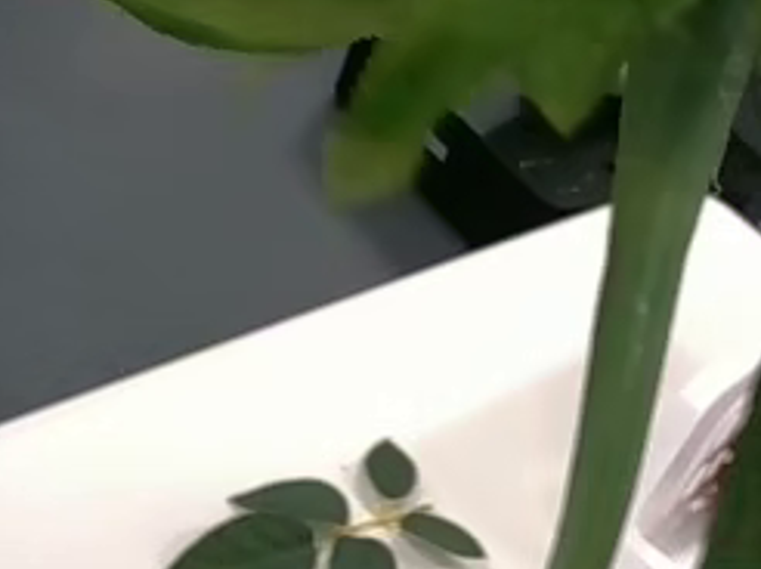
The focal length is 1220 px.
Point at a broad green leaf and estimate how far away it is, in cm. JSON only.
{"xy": [252, 558], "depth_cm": 55.6}
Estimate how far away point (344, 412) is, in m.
0.653
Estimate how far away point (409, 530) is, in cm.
60.6
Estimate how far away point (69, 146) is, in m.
1.960
